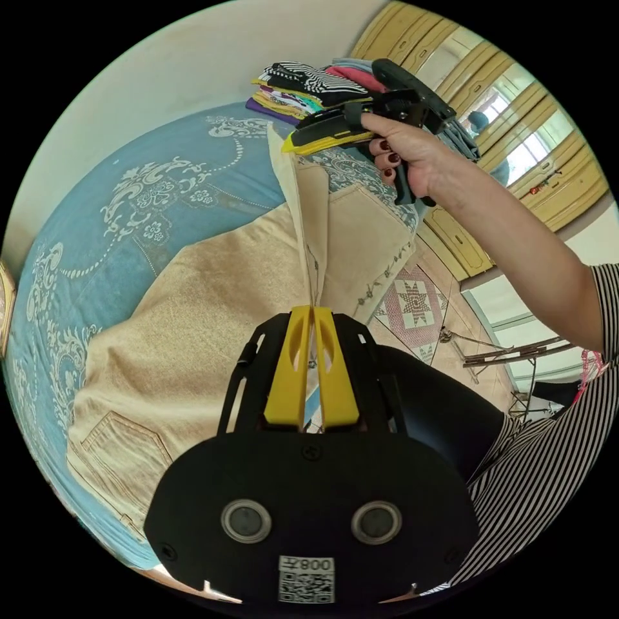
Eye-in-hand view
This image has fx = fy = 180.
How far is point (342, 171) to point (447, 294) in cm? Number only.
166.7
please estimate depth for point (342, 171)
Use cm. Number only.
49.7
Say which is nearer to the lens: point (447, 294) or point (291, 286).
point (291, 286)
Can you tell how far point (208, 251) is from the camera in cm? Number only.
27.1
Identify the one closer to the camera: point (210, 182) or point (340, 420).
point (340, 420)
does point (401, 252) exceed 20 centimetres in distance from the camera
Yes.
